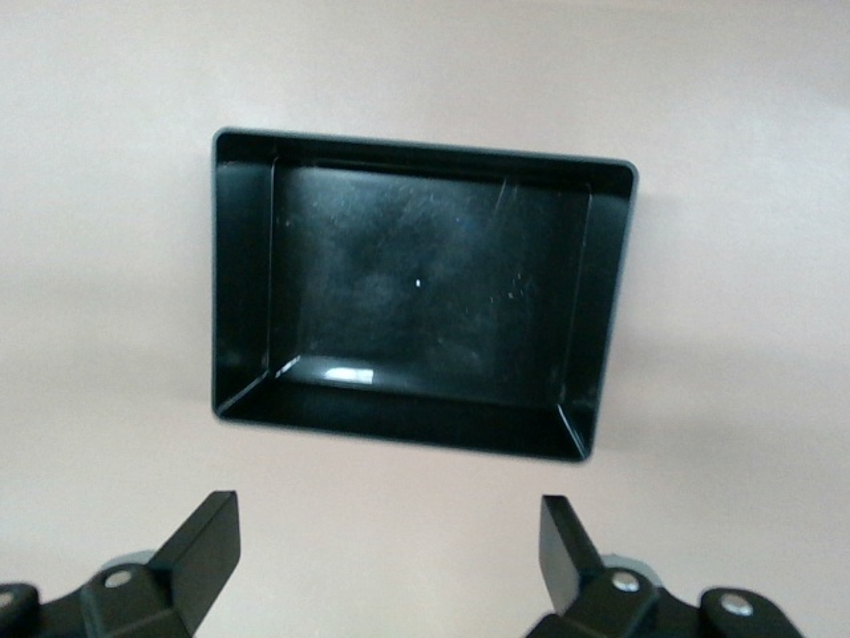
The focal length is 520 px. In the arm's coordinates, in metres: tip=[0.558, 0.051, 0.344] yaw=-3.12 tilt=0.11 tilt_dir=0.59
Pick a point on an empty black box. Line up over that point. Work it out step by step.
Empty black box: pixel (246, 291)
Going straight down, the gripper lands at: (447, 319)
Error right in the picture ≈ -0.183 m
Error up in the picture ≈ 0.033 m
Picture right, in the arm's axes = (cos(yaw), sin(yaw)) = (cos(-3.12), sin(-3.12)) = (-1.000, -0.022)
Picture up, in the arm's axes = (-sin(yaw), cos(yaw)) = (0.022, -1.000)
Move = error right × picture right + error up × picture up = -0.183 × (-1.000, -0.022) + 0.033 × (0.022, -1.000) = (0.184, -0.029) m
Target = tip + move = (0.558, 0.051) + (0.184, -0.029) = (0.742, 0.022) m
Length of the move = √(0.184² + (-0.029)²) = 0.186 m
Already lined up (within 0.02 m)? 0.186 ≥ 0.02, so no
